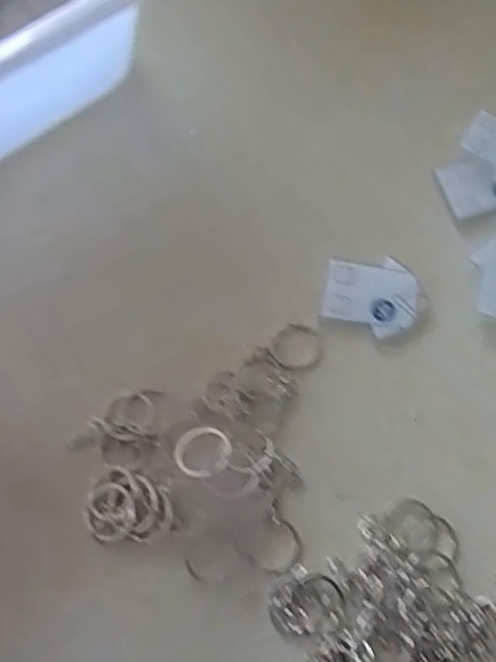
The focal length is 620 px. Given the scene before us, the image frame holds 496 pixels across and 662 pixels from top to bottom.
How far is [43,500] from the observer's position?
29.1 centimetres

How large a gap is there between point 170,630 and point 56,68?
263 mm

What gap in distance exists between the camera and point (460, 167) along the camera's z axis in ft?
1.127

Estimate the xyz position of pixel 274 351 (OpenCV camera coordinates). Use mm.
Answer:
(14, 11, 313)

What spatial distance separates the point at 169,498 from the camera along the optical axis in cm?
28.3

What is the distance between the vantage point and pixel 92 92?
0.356 meters

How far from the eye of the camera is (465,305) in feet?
1.032

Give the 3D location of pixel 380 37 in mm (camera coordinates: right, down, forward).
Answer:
(112, -245, 519)

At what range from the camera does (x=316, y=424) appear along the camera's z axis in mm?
297

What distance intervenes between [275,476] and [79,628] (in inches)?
4.17

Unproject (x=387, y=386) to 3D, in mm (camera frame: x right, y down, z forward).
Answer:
(70, 28, 304)

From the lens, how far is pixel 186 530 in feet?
0.917

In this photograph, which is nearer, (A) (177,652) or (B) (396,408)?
(A) (177,652)

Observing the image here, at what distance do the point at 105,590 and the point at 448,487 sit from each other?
0.161m

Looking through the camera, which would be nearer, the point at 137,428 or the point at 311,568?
the point at 311,568

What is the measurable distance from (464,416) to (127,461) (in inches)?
6.41

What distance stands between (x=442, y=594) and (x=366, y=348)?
4.73 inches

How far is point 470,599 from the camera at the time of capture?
260mm

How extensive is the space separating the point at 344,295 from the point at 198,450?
108mm

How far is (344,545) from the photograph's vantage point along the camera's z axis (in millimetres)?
274
